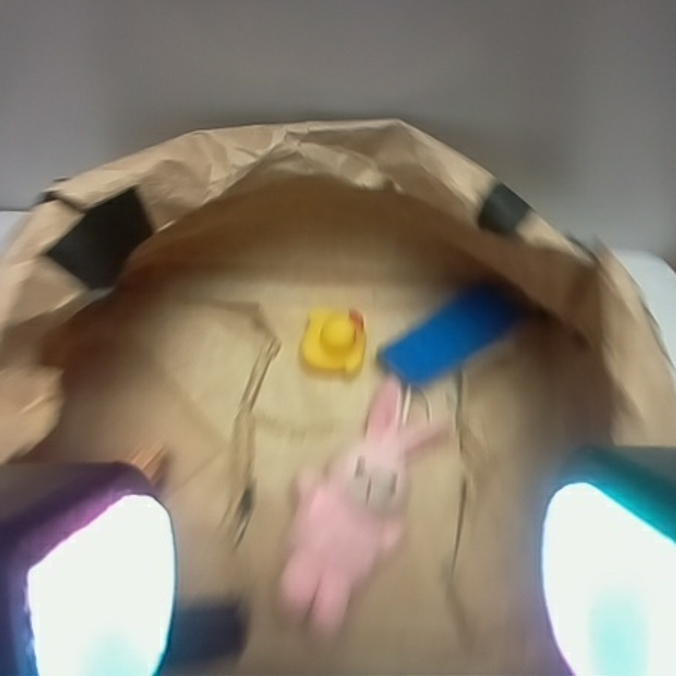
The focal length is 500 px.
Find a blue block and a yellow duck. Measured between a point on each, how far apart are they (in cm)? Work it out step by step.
Blue block: at (480, 314), depth ≈ 24.7 cm
Yellow duck: at (332, 343), depth ≈ 23.6 cm
Offset across the image ≈ 7.4 cm
Depth offset = 24.7 - 23.6 = 1.1 cm
Distance = √(offset across the image² + depth offset²) = √(7.4² + 1.1²) = 7.5 cm
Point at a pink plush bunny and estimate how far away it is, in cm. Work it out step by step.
Pixel: (350, 521)
Opposite edges: (284, 602), (407, 426)
Span in the image = √((407 - 284)² + (602 - 426)²) = 215 px
Real span ≈ 9.3 cm
Depth = focal length · real span / span in the image = 500 · 9.3 / 215 = 21.6 cm
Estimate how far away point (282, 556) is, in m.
0.216
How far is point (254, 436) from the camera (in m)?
0.236
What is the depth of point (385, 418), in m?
0.235
